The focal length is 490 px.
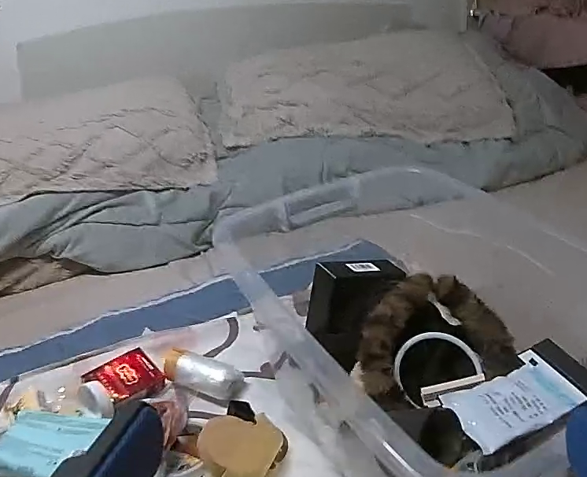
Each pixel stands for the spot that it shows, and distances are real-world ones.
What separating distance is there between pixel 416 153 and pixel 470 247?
55.3 cm

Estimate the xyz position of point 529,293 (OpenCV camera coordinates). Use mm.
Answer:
(227, 52, 426)

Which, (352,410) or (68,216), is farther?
(68,216)

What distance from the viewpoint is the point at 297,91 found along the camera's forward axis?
990 millimetres

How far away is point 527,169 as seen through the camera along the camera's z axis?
3.311 feet

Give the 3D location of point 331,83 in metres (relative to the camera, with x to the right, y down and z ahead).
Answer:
(0.076, -0.338, 1.014)

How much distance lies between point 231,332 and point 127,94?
0.590 m

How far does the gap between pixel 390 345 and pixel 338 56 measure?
2.846 feet

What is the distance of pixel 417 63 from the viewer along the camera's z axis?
107.9 centimetres

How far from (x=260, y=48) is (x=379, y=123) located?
469mm

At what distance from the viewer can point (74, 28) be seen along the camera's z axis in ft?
3.470

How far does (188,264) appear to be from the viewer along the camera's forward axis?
824 millimetres

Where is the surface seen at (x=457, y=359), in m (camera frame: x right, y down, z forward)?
(0.145, 0.108, 0.405)

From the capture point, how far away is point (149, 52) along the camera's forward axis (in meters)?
1.154

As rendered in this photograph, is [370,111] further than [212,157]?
Yes

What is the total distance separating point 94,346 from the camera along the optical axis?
60.2cm

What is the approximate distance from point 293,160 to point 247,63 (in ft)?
1.106

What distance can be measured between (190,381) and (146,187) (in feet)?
1.435

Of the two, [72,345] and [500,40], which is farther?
[500,40]

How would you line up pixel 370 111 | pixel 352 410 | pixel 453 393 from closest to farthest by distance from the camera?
pixel 352 410
pixel 453 393
pixel 370 111

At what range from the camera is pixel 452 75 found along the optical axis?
1.063m

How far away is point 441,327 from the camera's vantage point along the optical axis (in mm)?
425

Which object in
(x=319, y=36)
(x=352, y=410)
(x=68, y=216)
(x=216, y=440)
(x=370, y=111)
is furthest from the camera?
(x=319, y=36)
